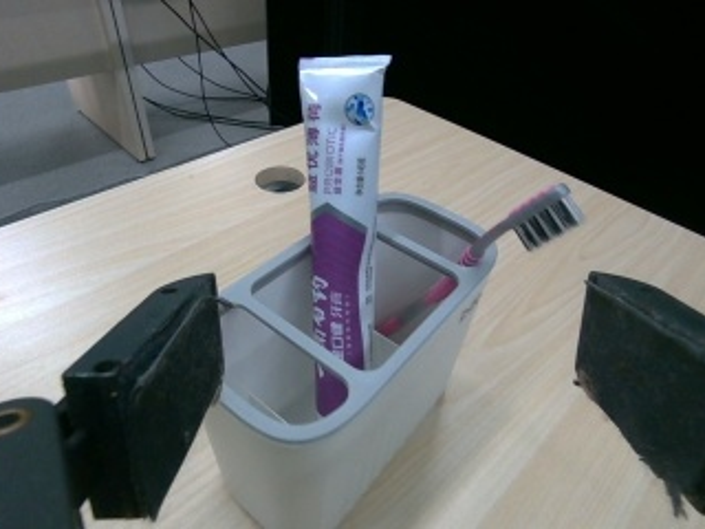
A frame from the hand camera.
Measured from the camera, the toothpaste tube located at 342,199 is 0.208 m away.
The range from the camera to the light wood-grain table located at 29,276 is 0.356 m.
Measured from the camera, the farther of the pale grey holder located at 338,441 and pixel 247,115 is pixel 247,115.
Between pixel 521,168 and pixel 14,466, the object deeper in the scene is pixel 521,168.
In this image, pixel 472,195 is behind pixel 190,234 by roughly 0.071 m.
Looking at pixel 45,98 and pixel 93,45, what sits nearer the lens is pixel 93,45.
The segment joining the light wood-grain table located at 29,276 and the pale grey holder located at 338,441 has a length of 0.307 m.
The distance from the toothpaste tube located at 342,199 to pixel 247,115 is 1.915 m.
